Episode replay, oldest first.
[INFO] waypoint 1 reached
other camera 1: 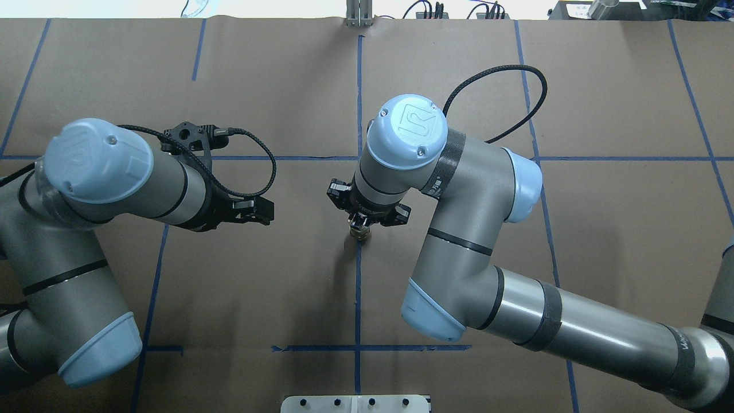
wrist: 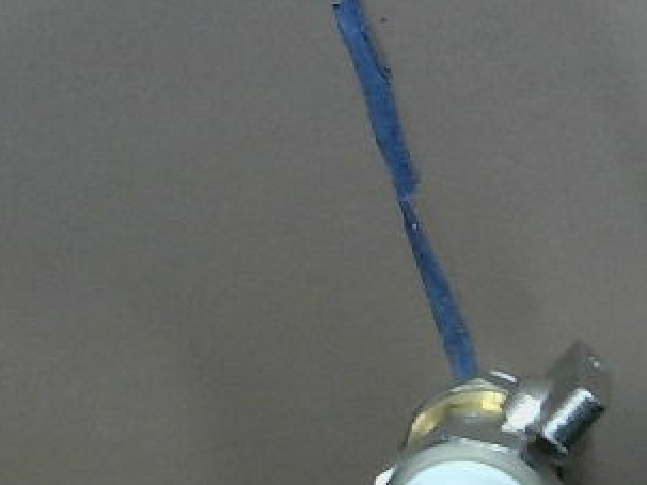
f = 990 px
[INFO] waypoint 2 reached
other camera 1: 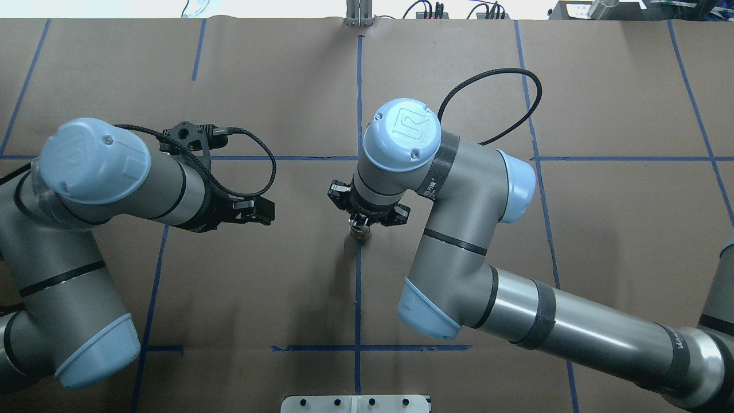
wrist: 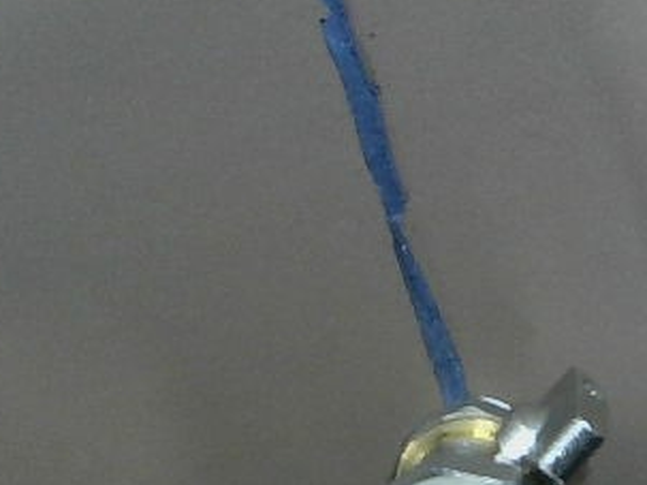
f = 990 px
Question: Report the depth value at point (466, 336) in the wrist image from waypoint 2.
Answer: 26.6 centimeters

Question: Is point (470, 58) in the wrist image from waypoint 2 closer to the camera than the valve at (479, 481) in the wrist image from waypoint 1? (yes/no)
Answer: no

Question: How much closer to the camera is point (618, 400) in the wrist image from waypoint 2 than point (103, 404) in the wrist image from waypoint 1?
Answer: 4.5 centimeters

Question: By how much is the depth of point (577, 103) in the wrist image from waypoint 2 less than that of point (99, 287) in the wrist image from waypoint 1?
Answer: 4.6 centimeters

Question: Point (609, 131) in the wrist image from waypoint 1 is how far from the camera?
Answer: 26.0 centimeters

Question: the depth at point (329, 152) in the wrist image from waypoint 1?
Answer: 27.9 centimeters

